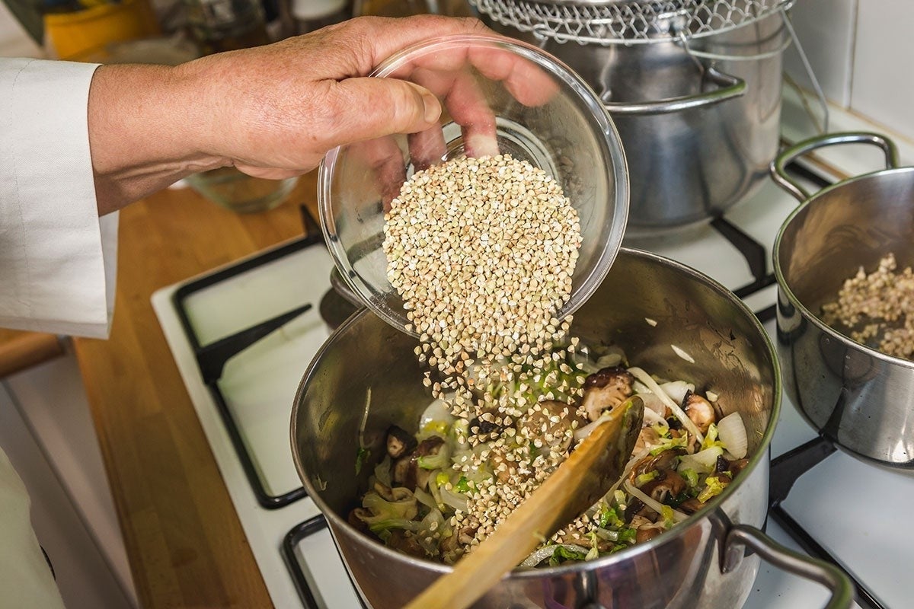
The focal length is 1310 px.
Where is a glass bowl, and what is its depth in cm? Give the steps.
Position in the image: (480, 125)
Endpoints: (318, 202), (608, 119)
Size in pixels = √((608 - 318)² + (202 - 119)²) = 302 px
Real size ≈ 15.1 cm
Distance from the camera = focal length · real size / size in pixels = 1310 · 15.1 / 302 = 65.5 cm
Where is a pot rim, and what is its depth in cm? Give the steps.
Position in the image: (600, 561)
Endpoints: (308, 495), (780, 407)
Size in pixels = √((780 - 308)² + (495 - 407)²) = 480 px
Real size ≈ 20.0 cm
Distance from the camera = focal length · real size / size in pixels = 1310 · 20.0 / 480 = 54.6 cm
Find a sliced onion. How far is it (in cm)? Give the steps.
Position in the image: (668, 403)
Endpoints: (632, 366), (704, 441)
Size in pixels = √((704 - 632)² + (441 - 366)²) = 104 px
Real size ≈ 5.5 cm
Distance from the camera = focal length · real size / size in pixels = 1310 · 5.5 / 104 = 69.3 cm
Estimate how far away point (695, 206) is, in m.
0.77
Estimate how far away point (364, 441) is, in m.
0.71
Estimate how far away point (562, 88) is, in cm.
64.2
